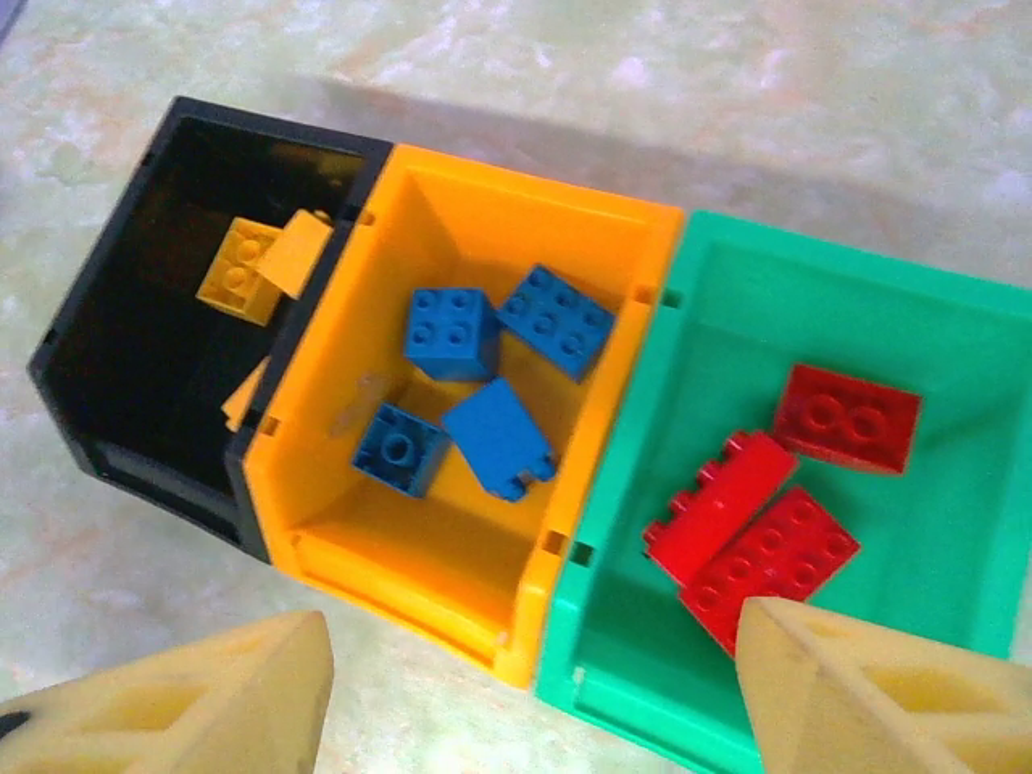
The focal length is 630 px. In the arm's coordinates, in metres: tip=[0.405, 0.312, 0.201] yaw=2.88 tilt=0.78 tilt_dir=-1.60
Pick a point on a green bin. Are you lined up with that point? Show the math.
Green bin: pixel (968, 307)
Spot straight below the gripper: (628, 607)
Error right in the picture ≈ 0.116 m
Error up in the picture ≈ 0.087 m
Picture right, in the arm's axes = (cos(yaw), sin(yaw)) = (cos(2.88), sin(2.88)) = (-0.966, 0.259)
Picture up, in the arm's axes = (-sin(yaw), cos(yaw)) = (-0.259, -0.966)
Move = error right * picture right + error up * picture up = 0.116 * (-0.966, 0.259) + 0.087 * (-0.259, -0.966) = (-0.135, -0.054) m
Goal = tip + move = (0.405, 0.312) + (-0.135, -0.054) = (0.270, 0.258) m
Length of the move = sqrt((-0.135)^2 + (-0.054)^2) = 0.145 m
Lined up (within 0.02 m)? 0.145 >= 0.02, so no
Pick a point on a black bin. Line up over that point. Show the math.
Black bin: pixel (97, 403)
Spot straight below the gripper: (628, 607)
Error right in the picture ≈ -0.234 m
Error up in the picture ≈ 0.095 m
Picture right, in the arm's axes = (cos(yaw), sin(yaw)) = (cos(2.88), sin(2.88)) = (-0.966, 0.259)
Picture up, in the arm's axes = (-sin(yaw), cos(yaw)) = (-0.259, -0.966)
Move = error right * picture right + error up * picture up = -0.234 * (-0.966, 0.259) + 0.095 * (-0.259, -0.966) = (0.201, -0.152) m
Goal = tip + move = (0.405, 0.312) + (0.201, -0.152) = (0.606, 0.160) m
Length of the move = sqrt(0.201^2 + (-0.152)^2) = 0.252 m
Already lined up (within 0.02 m)? 0.252 >= 0.02, so no
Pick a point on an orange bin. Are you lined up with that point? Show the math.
Orange bin: pixel (484, 202)
Spot straight below the gripper: (628, 607)
Error right in the picture ≈ -0.041 m
Error up in the picture ≈ 0.156 m
Picture right, in the arm's axes = (cos(yaw), sin(yaw)) = (cos(2.88), sin(2.88)) = (-0.966, 0.259)
Picture up, in the arm's axes = (-sin(yaw), cos(yaw)) = (-0.259, -0.966)
Move = error right * picture right + error up * picture up = -0.041 * (-0.966, 0.259) + 0.156 * (-0.259, -0.966) = (-0.001, -0.161) m
Goal = tip + move = (0.405, 0.312) + (-0.001, -0.161) = (0.404, 0.151) m
Length of the move = sqrt((-0.001)^2 + (-0.161)^2) = 0.161 m
Lined up (within 0.02 m)? 0.161 >= 0.02, so no
